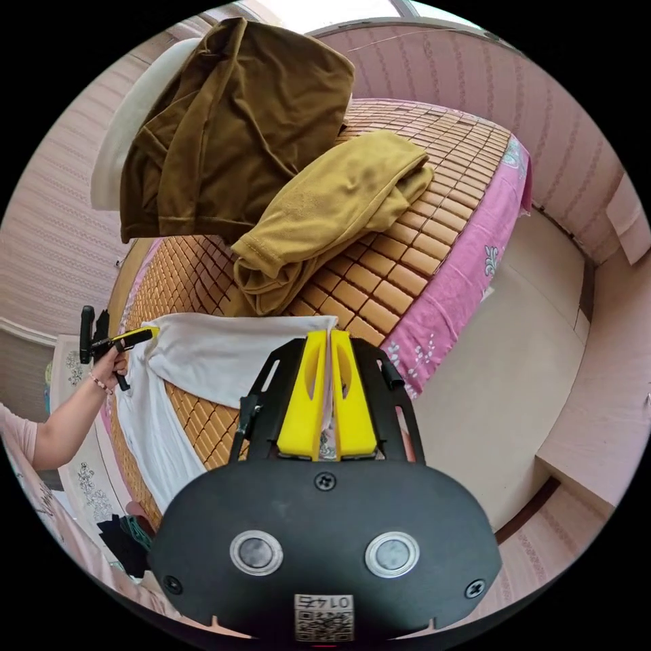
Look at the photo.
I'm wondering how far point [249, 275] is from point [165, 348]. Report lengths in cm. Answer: Around 34.1 centimetres, point to point.
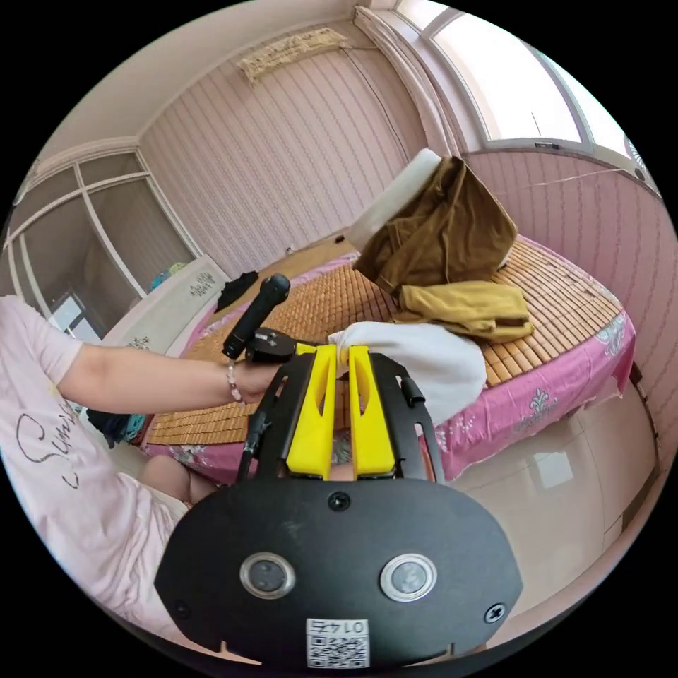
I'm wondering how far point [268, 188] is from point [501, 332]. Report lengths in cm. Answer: Around 225.1 centimetres, point to point.
